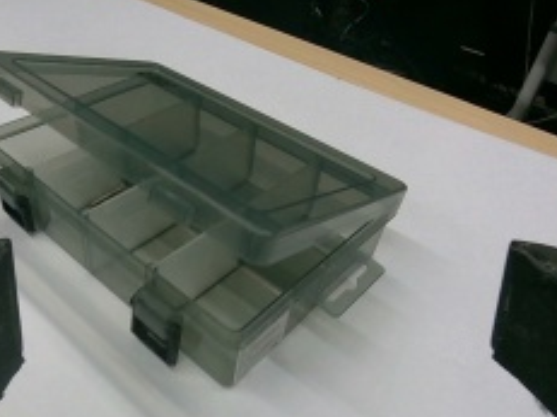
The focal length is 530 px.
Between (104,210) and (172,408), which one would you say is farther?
(104,210)

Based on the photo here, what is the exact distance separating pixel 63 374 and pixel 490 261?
239 mm

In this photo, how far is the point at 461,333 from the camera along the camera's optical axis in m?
0.27

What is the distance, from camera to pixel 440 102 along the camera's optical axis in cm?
52.6

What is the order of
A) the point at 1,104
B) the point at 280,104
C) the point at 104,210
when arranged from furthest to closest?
the point at 280,104
the point at 1,104
the point at 104,210

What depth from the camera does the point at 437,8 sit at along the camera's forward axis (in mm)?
1935

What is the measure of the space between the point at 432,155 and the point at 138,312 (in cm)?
26.3

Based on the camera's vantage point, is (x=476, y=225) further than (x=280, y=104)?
No

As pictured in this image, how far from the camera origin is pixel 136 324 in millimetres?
229

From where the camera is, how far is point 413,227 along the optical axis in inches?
13.08

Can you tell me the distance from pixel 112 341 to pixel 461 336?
17.0 cm

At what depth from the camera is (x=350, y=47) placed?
6.573 feet

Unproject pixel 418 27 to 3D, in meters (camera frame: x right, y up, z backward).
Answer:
(0.497, 0.653, -1.998)

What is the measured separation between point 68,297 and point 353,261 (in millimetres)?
139

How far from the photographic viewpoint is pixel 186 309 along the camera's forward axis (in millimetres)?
209

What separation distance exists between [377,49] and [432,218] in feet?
6.10

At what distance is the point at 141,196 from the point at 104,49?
277 millimetres

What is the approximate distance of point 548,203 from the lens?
0.37 m

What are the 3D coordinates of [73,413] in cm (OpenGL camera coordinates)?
(-8.4, -8.4, -20.3)

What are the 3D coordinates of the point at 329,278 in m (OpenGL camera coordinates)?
(0.022, -0.031, -0.238)

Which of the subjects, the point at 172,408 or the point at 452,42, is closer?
the point at 172,408

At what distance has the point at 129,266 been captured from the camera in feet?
0.73

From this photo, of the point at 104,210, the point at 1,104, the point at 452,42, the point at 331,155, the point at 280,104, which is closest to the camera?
the point at 104,210
